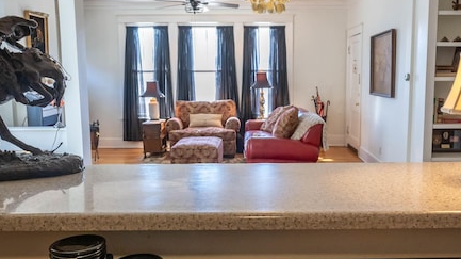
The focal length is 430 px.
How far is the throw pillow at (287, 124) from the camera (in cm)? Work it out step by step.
Edges: (294, 106), (280, 138)
Actual size ~ 40.6 cm
Size in the image = sqrt((294 - 280)**2 + (138 - 106)**2) = 35 px
Depth = focal length * actual size / size in the image = 430 * 40.6 / 35 = 498.8 cm
